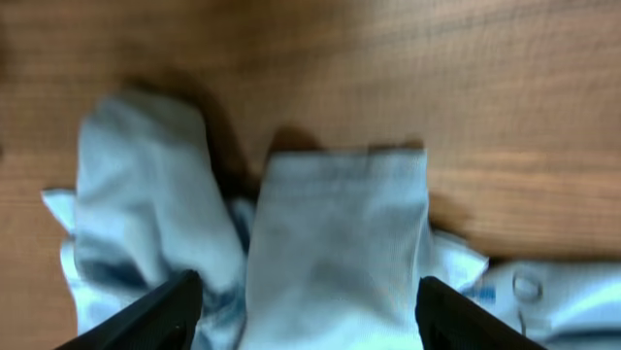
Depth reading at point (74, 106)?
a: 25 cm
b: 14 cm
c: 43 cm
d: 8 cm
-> b
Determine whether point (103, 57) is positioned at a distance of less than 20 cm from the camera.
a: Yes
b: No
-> a
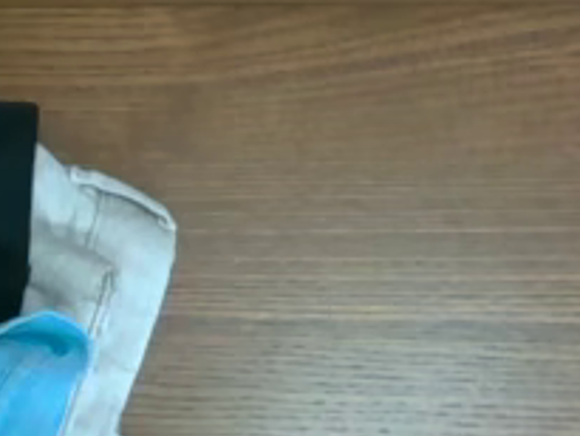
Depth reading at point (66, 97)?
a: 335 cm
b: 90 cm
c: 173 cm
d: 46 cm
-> d
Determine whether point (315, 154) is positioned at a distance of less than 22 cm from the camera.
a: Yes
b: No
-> b
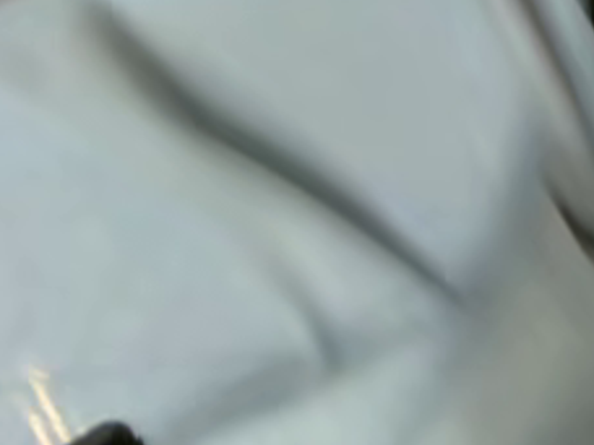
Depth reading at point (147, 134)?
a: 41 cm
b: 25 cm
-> b
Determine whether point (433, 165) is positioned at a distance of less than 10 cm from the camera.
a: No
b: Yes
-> a
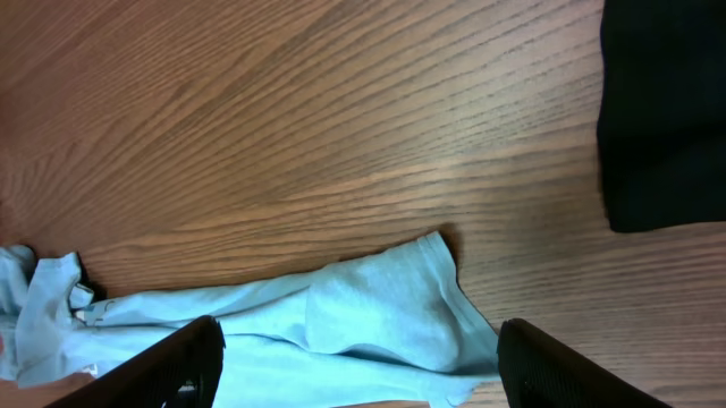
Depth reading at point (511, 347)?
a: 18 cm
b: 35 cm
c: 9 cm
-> c
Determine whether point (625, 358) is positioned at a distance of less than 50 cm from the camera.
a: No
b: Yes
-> b
